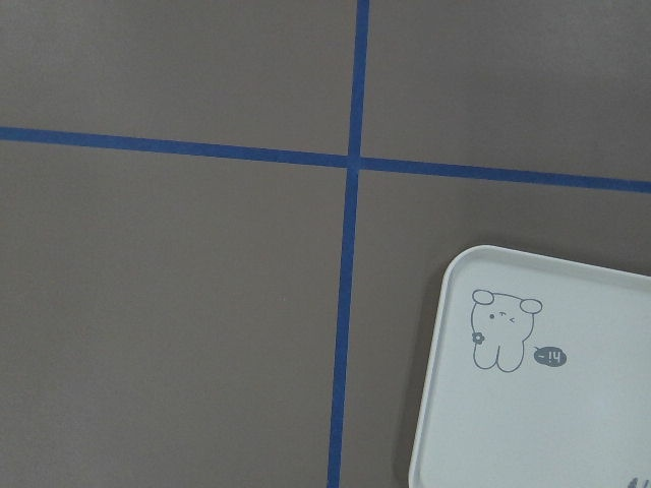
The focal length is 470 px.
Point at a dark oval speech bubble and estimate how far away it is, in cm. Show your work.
Pixel: (550, 356)
Endpoints: (534, 356), (566, 356)
Apparent size = 566 − 534 = 32 px
Real size ≈ 2.7 cm
Depth = focal length × real size ÷ apparent size = 470 × 2.7 ÷ 32 = 39.7 cm
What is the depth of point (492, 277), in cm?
38.6
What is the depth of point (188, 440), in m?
0.363
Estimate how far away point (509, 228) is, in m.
0.390
